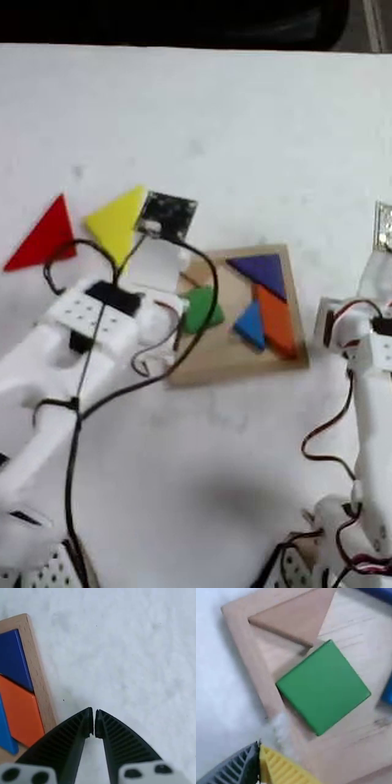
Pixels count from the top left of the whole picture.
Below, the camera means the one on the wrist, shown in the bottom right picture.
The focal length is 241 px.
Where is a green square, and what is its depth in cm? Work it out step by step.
Location: (324, 686)
Edge pixels: (293, 709), (350, 664)
Size in pixels = √((350 - 293)² + (709 - 664)²) = 73 px
Real size ≈ 3.6 cm
Depth = focal length · real size / size in pixels = 241 · 3.6 / 73 = 11.9 cm
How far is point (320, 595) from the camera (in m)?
0.121
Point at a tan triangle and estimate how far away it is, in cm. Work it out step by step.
Location: (297, 617)
Edge pixels: (291, 599), (312, 646)
Size in pixels = √((312 - 291)² + (646 - 599)²) = 51 px
Real size ≈ 2.5 cm
Depth = focal length · real size / size in pixels = 241 · 2.5 / 51 = 11.8 cm
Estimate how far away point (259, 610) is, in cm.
11.9
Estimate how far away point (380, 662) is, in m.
0.130
